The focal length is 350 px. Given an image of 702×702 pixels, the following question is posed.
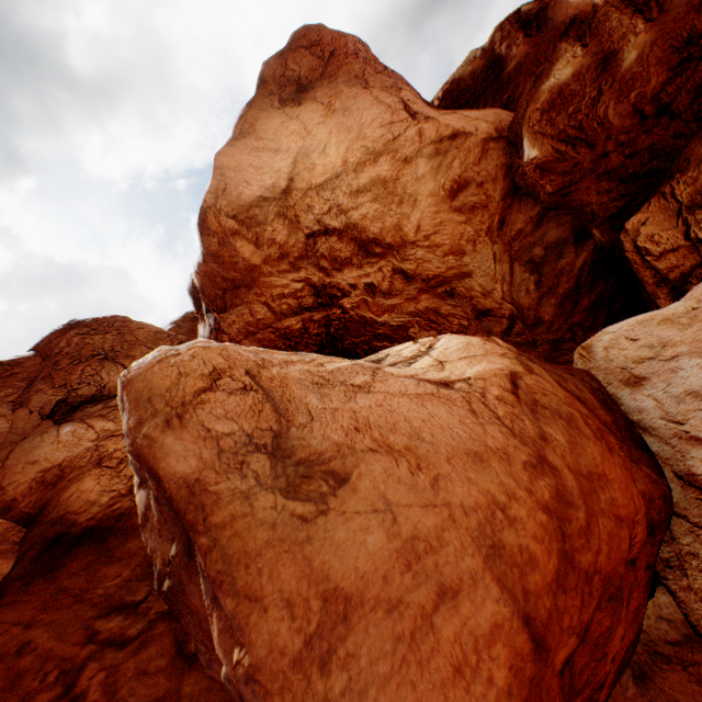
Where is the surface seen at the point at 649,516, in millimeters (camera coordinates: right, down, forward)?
(5292, 2923, 6215)

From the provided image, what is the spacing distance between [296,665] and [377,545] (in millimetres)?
1234

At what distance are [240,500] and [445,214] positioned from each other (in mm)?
14855

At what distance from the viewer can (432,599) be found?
3.51 m

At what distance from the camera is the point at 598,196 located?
14.8 m

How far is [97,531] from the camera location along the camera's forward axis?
12.0m

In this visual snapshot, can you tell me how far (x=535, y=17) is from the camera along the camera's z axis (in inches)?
1011

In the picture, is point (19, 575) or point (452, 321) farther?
point (452, 321)

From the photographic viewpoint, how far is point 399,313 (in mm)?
18188

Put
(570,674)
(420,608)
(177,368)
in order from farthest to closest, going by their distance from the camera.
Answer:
(177,368), (570,674), (420,608)

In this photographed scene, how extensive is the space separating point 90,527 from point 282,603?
12.3m

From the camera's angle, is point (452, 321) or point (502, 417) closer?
point (502, 417)

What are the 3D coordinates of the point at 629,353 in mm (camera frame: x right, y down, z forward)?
(5886, 58, 7430)

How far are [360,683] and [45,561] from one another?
13219 mm

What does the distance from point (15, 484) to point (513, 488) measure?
661 inches

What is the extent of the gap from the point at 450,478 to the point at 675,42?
1629 cm

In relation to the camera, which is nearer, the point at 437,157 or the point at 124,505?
the point at 124,505

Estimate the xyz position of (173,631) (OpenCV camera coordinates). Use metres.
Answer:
(-5.48, 8.66, 10.85)

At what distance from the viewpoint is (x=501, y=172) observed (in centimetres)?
1605

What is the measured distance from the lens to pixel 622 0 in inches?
463

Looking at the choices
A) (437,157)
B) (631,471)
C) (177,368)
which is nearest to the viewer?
(177,368)

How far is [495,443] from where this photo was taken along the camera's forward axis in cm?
497

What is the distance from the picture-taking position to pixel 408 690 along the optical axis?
300 cm
